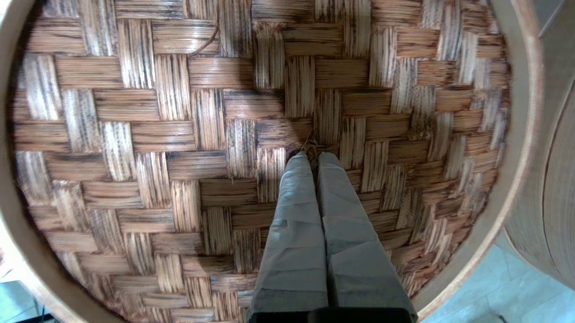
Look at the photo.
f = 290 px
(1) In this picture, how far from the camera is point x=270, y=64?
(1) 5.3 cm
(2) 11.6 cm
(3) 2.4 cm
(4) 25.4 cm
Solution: 2
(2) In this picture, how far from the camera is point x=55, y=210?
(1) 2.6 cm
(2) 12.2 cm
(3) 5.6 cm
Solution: 2
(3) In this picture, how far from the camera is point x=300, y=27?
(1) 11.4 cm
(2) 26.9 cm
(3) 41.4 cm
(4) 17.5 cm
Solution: 1
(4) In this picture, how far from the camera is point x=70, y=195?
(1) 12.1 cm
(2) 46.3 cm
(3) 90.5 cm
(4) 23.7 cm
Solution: 1
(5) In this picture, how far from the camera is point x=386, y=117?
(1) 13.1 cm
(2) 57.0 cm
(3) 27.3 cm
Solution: 1
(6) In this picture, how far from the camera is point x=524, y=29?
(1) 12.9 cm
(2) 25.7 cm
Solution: 1
